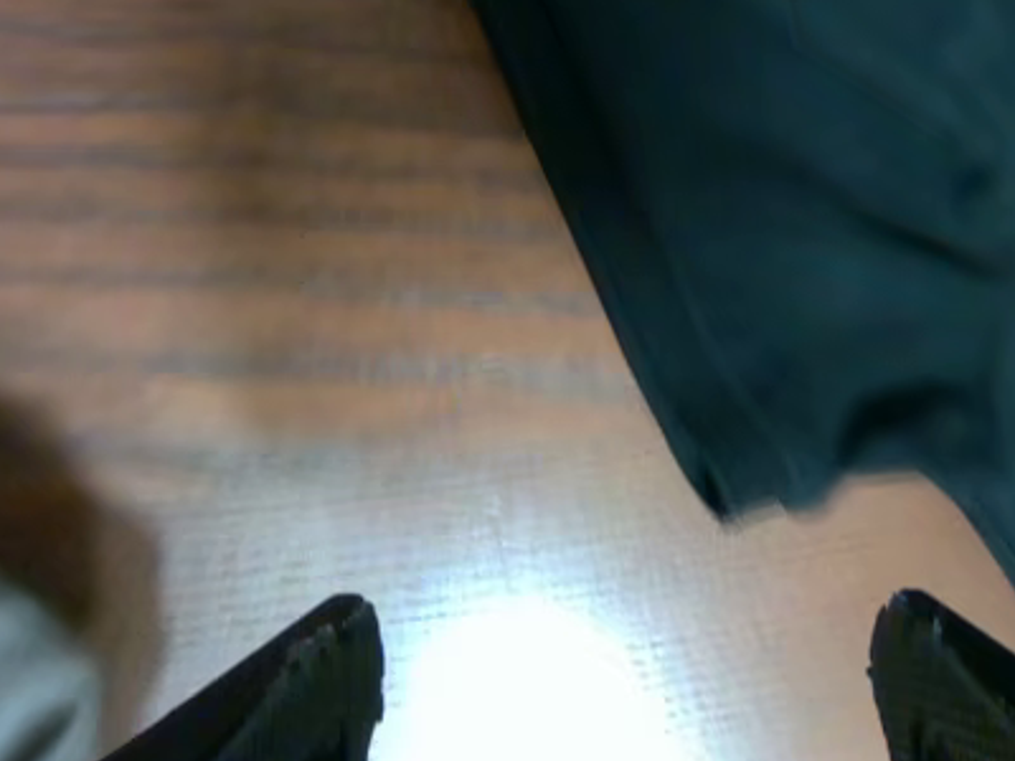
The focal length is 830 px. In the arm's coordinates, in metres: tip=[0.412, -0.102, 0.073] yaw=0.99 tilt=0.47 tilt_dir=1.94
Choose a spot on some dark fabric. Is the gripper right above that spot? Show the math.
Dark fabric: at (988, 138)
Spot straight below the gripper: (518, 479)
Offset right in the image ≈ 0.106 m
Offset up in the image ≈ 0.075 m
Image right, in the arm's axes = (cos(yaw), sin(yaw)) = (cos(0.99), sin(0.99)) = (0.549, 0.836)
Image up, in the arm's axes = (-sin(yaw), cos(yaw)) = (-0.836, 0.549)
Move = offset right × image right + offset up × image up = 0.106 × (0.549, 0.836) + 0.075 × (-0.836, 0.549) = (-0.005, 0.130) m
Goal = tip + move = (0.412, -0.102) + (-0.005, 0.130) = (0.407, 0.028) m
Length of the move = √((-0.005)² + 0.130²) = 0.130 m
Lined up (within 0.02 m)? 0.130 ≥ 0.02, so no
